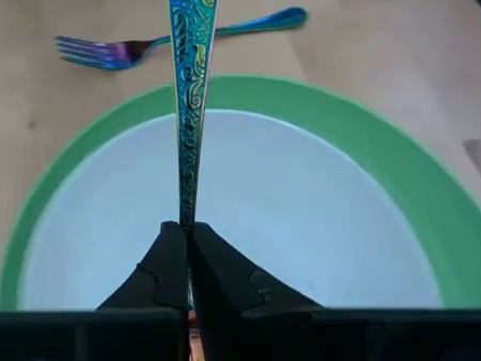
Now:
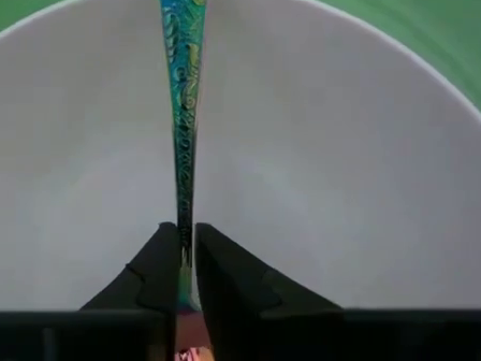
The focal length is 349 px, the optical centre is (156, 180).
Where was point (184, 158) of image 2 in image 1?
moved
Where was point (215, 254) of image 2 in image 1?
on the gripper
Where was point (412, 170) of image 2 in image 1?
[383, 302]
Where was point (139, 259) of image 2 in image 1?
on the gripper
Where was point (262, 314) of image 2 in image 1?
on the gripper
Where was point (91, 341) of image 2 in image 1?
on the gripper
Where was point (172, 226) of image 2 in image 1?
on the gripper
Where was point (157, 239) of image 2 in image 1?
on the gripper
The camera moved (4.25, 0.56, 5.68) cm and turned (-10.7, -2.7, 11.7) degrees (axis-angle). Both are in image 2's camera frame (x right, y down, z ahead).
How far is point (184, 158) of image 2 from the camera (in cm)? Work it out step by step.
Match in image 1: it moved, so can't triangulate
Depth by eye ≈ 9.8 cm
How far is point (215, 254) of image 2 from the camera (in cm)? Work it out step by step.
Match in image 1: it moves with the camera, so can't triangulate
Depth by eye ≈ 8.3 cm
